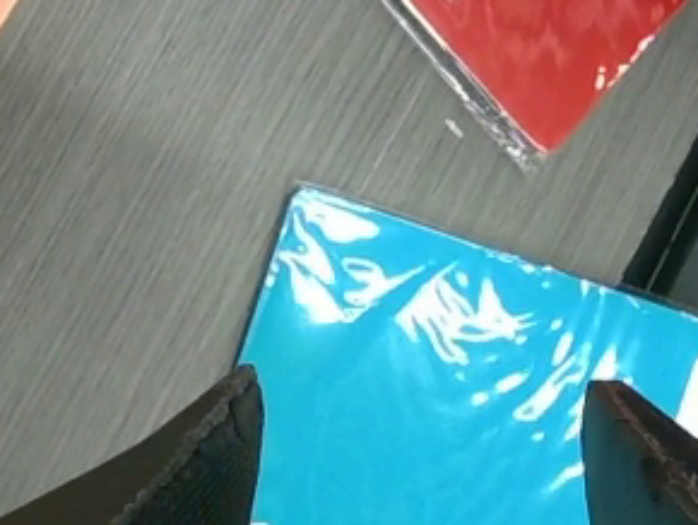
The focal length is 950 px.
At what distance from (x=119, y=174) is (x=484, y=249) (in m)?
0.128

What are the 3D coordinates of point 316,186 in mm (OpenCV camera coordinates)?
(-10, -25, 319)

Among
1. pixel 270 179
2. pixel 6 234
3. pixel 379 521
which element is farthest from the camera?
pixel 379 521

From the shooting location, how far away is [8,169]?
289mm

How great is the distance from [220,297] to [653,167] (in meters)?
0.179

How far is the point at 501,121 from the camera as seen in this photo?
13.50 inches

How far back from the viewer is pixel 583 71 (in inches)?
13.58

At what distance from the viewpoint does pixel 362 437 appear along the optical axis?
0.338 meters

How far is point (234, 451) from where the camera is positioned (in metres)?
0.127

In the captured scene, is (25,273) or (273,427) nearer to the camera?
(25,273)

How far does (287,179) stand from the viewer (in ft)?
1.047

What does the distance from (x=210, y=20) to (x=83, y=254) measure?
0.082 meters

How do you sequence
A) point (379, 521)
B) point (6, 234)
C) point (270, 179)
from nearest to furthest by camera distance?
point (6, 234)
point (270, 179)
point (379, 521)

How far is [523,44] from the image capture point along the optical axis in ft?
1.101

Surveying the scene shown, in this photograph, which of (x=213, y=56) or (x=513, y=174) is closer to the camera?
(x=213, y=56)

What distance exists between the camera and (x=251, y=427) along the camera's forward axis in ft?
0.455

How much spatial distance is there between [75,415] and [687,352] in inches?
9.05

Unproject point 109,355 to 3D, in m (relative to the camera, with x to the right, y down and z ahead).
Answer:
(-0.075, 0.029, 0.308)

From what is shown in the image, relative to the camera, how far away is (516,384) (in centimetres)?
35.2

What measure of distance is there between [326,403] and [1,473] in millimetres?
105

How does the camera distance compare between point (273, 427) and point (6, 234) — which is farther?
point (273, 427)

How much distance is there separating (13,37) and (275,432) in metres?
0.149

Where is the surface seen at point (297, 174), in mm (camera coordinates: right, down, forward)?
(-17, -29, 320)
